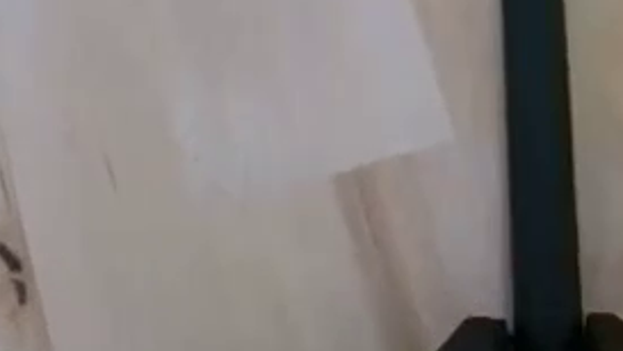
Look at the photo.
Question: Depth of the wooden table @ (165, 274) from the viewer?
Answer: ~0.113m

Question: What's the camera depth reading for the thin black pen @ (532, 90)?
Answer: ~0.104m

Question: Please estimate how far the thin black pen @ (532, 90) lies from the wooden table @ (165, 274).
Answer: ~0.060m

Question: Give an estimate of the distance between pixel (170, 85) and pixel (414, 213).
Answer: ~0.042m

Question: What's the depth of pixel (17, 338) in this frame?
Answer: ~0.115m

